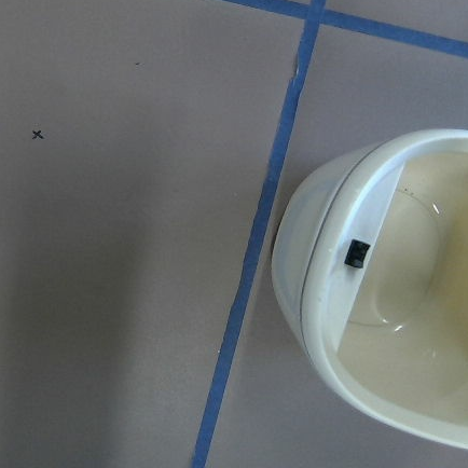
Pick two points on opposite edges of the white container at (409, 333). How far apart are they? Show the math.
True span: about 12.5 cm
Edges: (393, 139), (393, 425)
Span in the image = 425 - 139 = 286 px
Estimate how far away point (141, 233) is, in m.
0.354
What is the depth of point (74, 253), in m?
0.356
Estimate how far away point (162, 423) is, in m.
0.361
